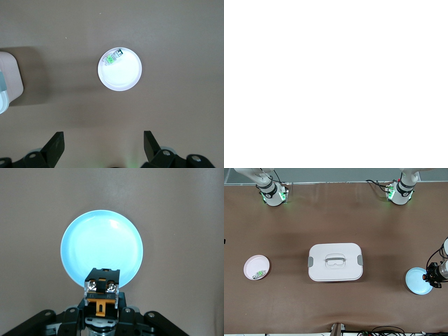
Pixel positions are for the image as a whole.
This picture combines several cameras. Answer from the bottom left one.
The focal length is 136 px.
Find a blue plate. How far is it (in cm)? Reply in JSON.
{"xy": [102, 243], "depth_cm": 31.9}
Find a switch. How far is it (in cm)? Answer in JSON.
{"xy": [102, 291], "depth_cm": 12.2}
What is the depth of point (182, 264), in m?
0.331
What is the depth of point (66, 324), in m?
0.091
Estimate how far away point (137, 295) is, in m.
0.341
